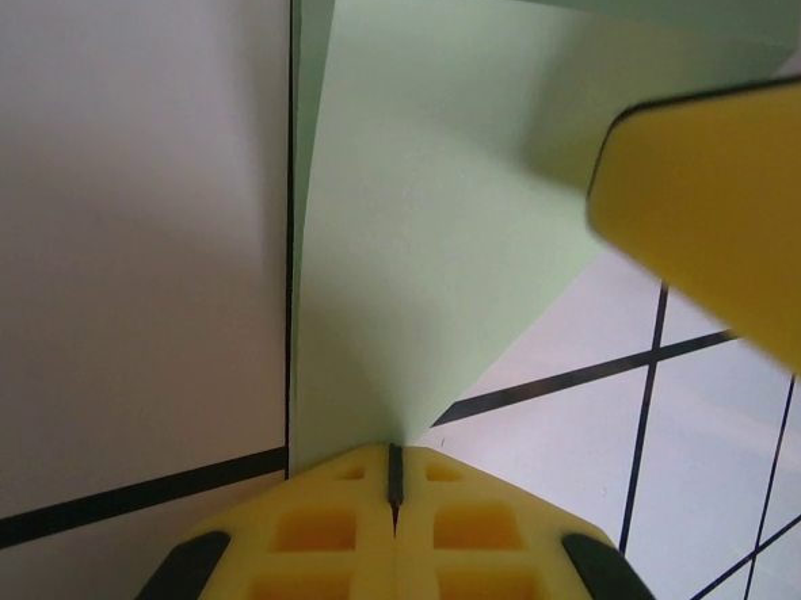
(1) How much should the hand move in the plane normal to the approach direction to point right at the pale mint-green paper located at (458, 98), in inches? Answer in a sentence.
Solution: To line the gripper up with the pale mint-green paper located at (458, 98) in its own frame, it should move 0.4 inches to the right and 2.4 inches up.
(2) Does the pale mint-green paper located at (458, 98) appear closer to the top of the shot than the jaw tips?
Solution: Yes.
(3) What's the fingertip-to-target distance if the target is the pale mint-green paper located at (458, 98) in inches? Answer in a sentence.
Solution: The gap between the jaw tips and the pale mint-green paper located at (458, 98) is about 2.5 inches.
